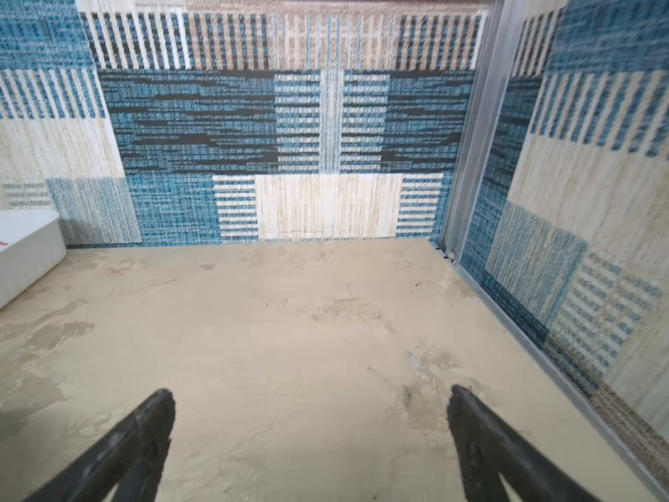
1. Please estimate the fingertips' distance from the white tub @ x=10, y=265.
approximately 44.3 cm
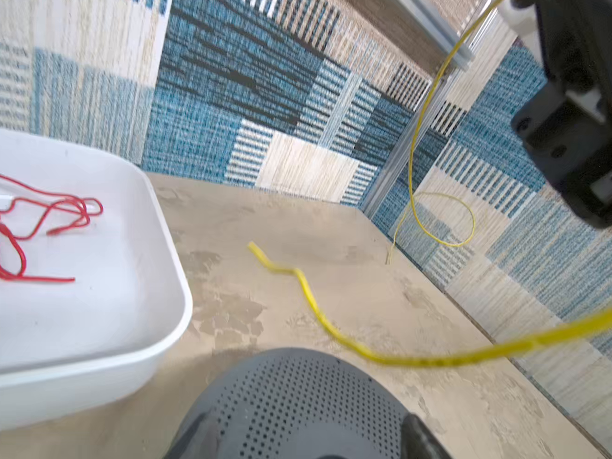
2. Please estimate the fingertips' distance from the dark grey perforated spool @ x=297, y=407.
approximately 11.5 cm
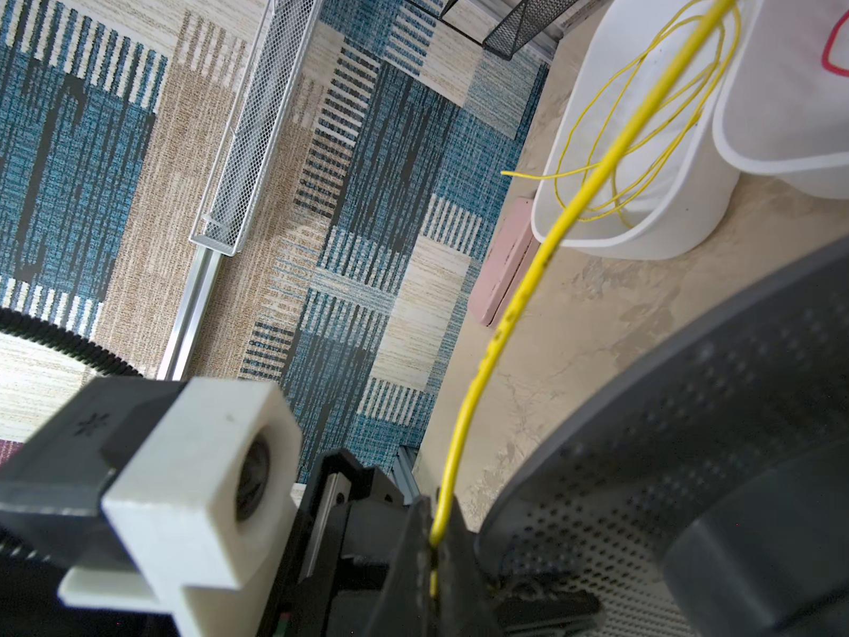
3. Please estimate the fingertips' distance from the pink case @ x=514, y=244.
approximately 39.7 cm
